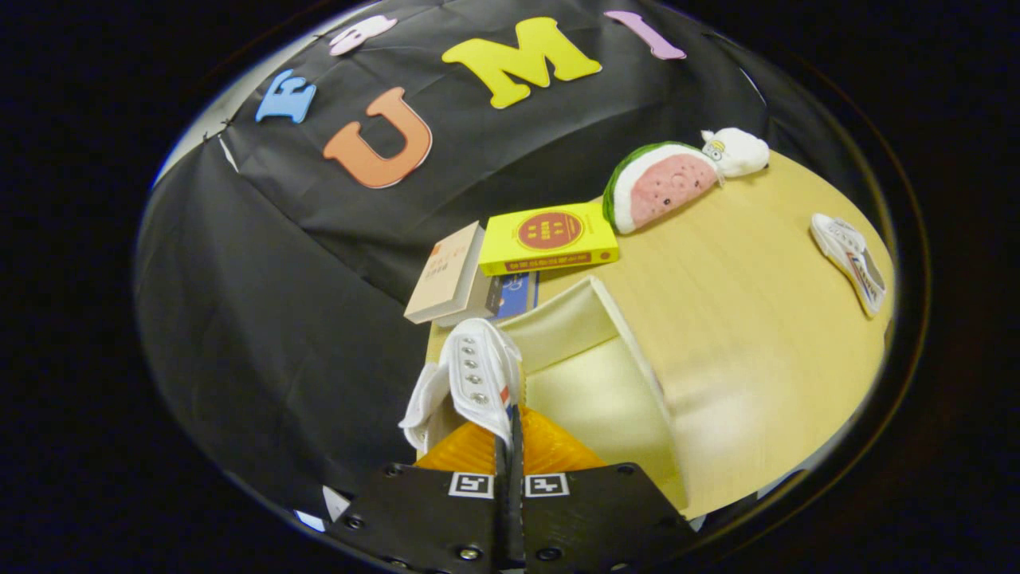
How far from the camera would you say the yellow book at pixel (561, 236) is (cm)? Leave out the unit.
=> 48.5
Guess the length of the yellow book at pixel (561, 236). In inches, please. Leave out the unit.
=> 10.4
